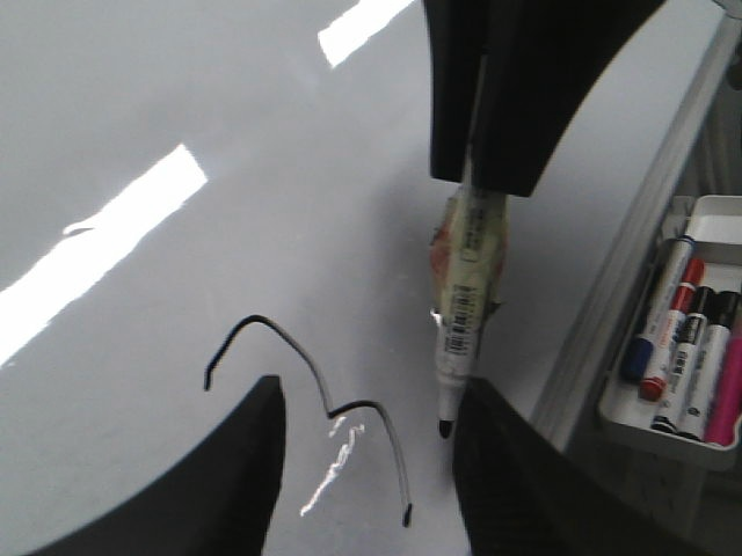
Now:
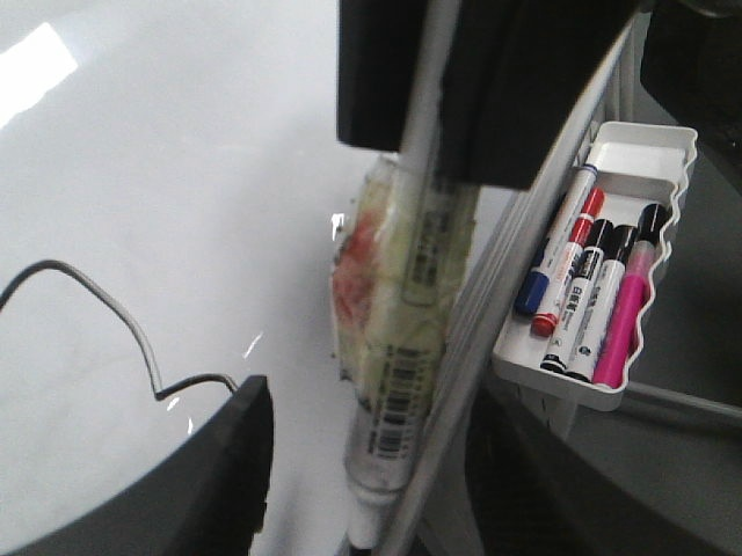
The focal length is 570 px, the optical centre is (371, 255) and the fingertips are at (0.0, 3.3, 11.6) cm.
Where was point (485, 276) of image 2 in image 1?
[583, 334]
